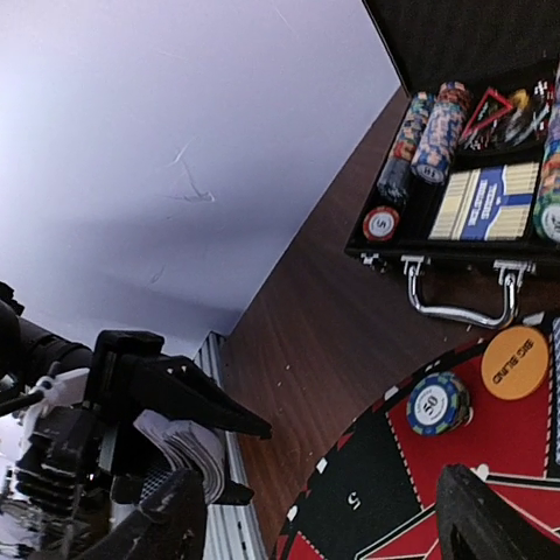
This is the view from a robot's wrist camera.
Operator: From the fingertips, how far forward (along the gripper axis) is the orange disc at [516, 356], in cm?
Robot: 12.4 cm
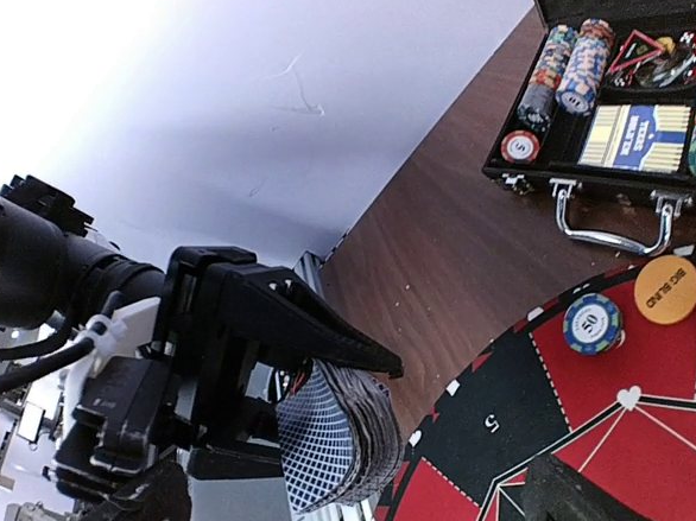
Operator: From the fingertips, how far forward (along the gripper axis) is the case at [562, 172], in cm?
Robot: 23.4 cm
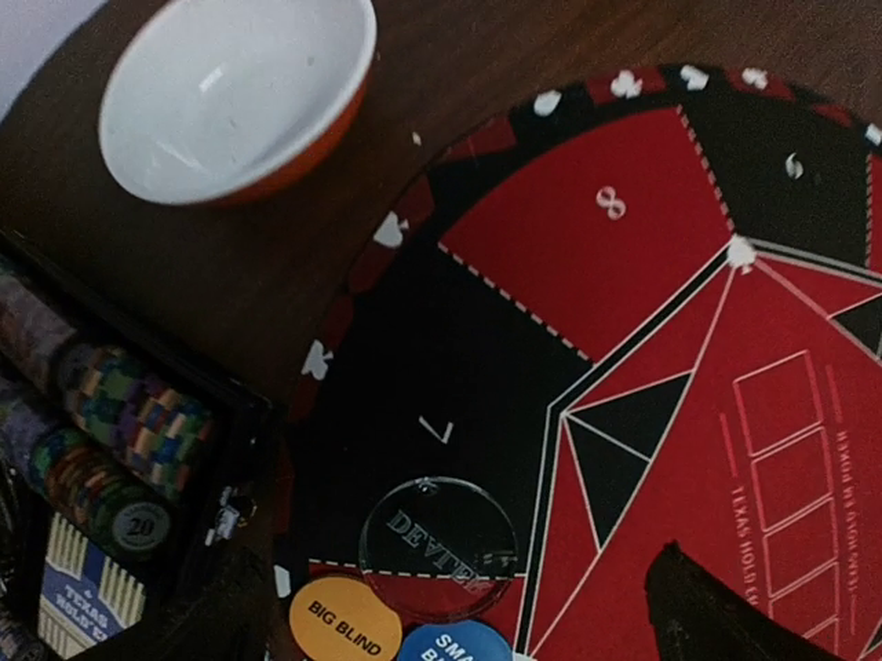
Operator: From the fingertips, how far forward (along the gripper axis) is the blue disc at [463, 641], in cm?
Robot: 3.4 cm
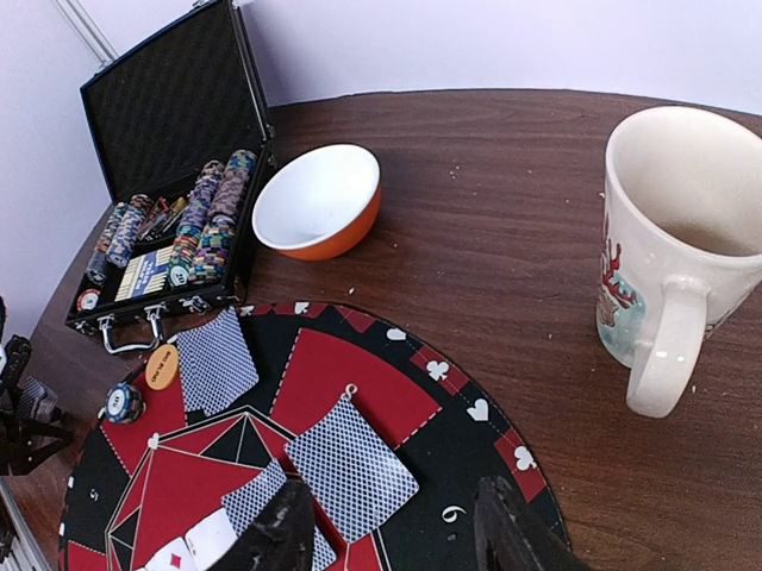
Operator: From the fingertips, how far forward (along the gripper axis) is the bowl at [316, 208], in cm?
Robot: 30.3 cm
